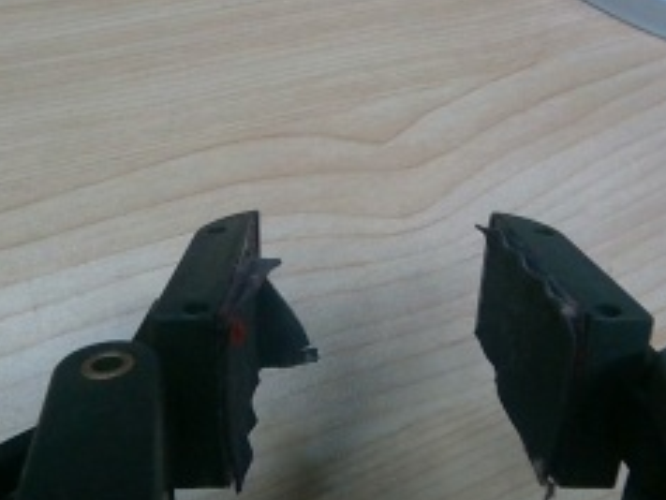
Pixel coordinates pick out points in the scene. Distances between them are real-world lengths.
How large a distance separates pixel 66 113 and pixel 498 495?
149mm

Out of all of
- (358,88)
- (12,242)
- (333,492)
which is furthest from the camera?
(358,88)

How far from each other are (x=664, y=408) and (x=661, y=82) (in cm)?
15.2

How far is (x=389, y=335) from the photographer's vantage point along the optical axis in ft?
0.46

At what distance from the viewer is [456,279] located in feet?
0.49

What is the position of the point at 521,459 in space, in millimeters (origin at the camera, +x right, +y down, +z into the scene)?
(39, 43, 127)

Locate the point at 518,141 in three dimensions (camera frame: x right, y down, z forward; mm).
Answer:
(52, -30, 173)

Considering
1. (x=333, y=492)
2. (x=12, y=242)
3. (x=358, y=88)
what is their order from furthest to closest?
(x=358, y=88), (x=12, y=242), (x=333, y=492)

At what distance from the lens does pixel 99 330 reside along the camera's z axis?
13.8cm

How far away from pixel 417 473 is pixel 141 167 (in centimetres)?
10.4

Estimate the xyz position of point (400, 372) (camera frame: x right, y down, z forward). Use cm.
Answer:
(1.5, 2.7, 13.6)

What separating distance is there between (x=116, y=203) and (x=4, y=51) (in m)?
0.07

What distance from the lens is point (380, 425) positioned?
13.0 cm

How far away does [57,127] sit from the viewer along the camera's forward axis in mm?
169

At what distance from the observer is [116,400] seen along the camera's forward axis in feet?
0.21

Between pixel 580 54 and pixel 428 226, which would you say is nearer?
pixel 428 226

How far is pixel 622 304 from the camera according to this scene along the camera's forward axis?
7.6 cm

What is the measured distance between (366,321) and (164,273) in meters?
0.05

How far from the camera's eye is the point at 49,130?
16.8 centimetres

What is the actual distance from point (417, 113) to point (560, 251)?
0.10 metres

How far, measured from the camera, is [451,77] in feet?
0.61

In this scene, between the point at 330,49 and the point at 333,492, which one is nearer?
the point at 333,492

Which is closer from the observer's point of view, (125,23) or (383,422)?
(383,422)
